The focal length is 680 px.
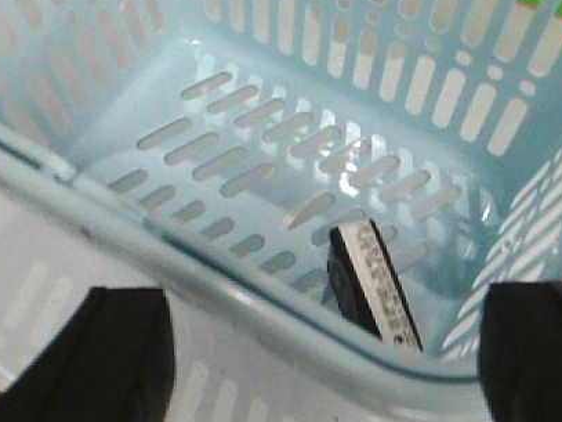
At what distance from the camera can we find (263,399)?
379mm

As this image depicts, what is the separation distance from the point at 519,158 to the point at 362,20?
0.123 meters

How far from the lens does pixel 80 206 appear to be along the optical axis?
0.225 meters

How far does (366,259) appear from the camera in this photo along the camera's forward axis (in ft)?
1.148

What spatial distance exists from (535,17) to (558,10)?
1.2 cm

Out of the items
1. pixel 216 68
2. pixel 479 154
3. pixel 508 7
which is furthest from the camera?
pixel 216 68

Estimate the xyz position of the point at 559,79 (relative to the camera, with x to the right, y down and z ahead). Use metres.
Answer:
(0.140, -0.066, 0.333)

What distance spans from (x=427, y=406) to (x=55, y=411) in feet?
0.443

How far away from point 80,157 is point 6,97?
81 mm

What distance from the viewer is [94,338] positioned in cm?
9.9

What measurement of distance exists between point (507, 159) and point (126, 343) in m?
0.349

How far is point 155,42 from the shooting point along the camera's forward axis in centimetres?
45.5

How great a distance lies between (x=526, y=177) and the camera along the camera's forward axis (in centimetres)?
38.8

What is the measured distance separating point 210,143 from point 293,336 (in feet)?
0.846

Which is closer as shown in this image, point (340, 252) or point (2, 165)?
point (2, 165)

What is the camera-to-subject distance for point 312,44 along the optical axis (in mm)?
428

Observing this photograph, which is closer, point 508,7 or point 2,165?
point 2,165

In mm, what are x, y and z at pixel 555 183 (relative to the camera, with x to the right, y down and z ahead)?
(125, -13, 306)

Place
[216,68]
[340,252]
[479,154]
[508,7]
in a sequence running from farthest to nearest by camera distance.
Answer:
[216,68] → [479,154] → [340,252] → [508,7]

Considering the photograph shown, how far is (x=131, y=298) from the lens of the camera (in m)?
0.110

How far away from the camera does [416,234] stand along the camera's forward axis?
41.3 centimetres

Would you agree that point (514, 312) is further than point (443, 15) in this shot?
No

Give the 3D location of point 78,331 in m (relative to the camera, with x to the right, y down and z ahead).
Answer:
(-0.029, 0.017, 0.101)
